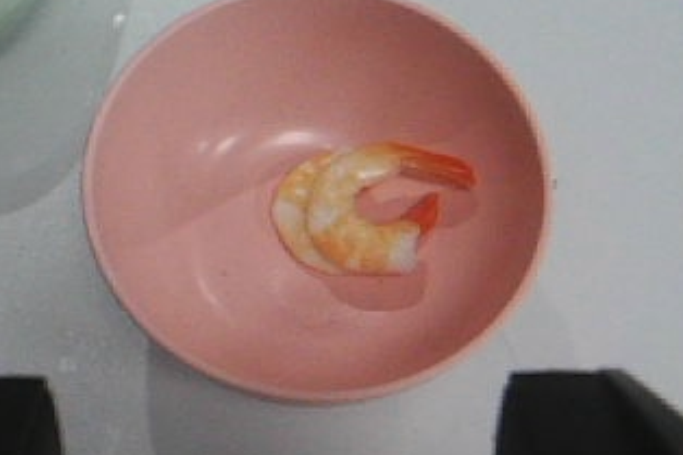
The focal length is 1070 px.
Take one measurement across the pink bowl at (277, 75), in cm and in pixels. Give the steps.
Actual size ≈ 13.3 cm
Edges: (83, 193), (549, 193)
Size in pixels = 549 - 83 = 466 px
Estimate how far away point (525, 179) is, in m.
0.318
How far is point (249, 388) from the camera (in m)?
0.277
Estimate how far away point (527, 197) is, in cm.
31.5
